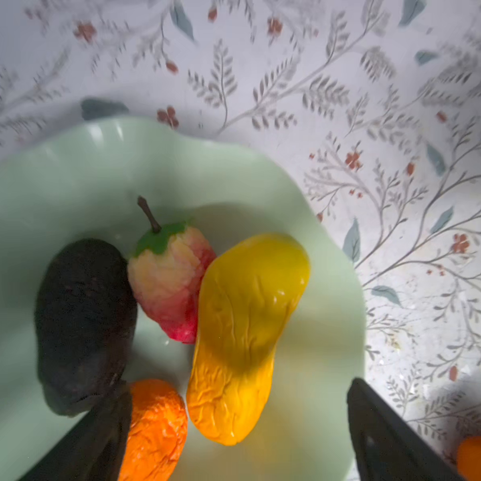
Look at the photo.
(1) With pixel x growing to the right, is the x of the dark avocado @ (84, 303) minus the x of the yellow-orange squash @ (255, 279) negative or positive?
[a] negative
[b] positive
Solution: a
(2) Suppose the yellow-orange squash @ (255, 279) and the dark avocado @ (84, 303) swapped spots. In the image, which side of the dark avocado @ (84, 303) would the yellow-orange squash @ (255, 279) then be on: right or left?
[a] left
[b] right
Solution: a
